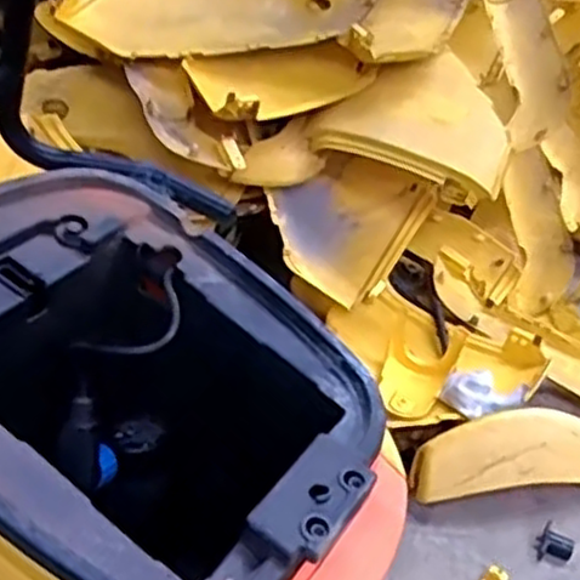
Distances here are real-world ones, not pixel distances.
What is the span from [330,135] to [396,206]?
0.602 ft

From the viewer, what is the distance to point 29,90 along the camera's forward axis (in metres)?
1.42

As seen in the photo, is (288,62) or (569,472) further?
(288,62)

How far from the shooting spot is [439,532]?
1.13 meters

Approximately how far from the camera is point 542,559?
1106 mm

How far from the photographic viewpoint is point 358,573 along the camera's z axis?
49.6 cm

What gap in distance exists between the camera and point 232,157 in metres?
1.27

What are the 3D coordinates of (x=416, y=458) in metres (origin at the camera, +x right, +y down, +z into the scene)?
(0.175, 0.231, 1.165)

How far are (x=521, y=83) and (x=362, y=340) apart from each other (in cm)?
52.2

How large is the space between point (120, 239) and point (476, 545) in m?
0.74

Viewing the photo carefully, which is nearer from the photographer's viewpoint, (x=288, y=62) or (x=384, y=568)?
(x=384, y=568)

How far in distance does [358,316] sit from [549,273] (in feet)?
1.54

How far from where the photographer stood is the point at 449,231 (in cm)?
155.2

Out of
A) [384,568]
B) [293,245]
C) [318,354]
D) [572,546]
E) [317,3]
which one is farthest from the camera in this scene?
[317,3]

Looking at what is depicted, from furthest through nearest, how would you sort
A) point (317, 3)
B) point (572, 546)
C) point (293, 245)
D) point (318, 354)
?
1. point (317, 3)
2. point (293, 245)
3. point (572, 546)
4. point (318, 354)

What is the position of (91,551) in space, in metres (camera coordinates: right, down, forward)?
(-0.097, 0.128, 0.416)

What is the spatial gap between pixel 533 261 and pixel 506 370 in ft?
1.21

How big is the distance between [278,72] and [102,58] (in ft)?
1.10

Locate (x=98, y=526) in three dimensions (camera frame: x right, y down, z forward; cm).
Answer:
(-9.7, 12.0, 43.0)

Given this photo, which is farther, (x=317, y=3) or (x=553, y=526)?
(x=317, y=3)

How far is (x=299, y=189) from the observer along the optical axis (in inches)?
55.44

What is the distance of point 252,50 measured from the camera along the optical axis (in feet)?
4.61

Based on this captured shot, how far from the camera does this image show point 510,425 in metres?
1.17
